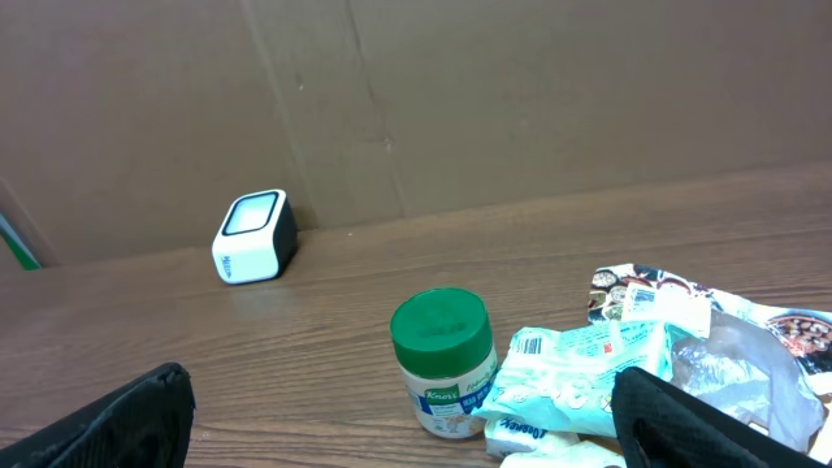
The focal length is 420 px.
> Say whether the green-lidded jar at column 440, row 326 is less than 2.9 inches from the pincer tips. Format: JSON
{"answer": false}
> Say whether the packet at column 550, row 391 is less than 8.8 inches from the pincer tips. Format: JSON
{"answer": true}
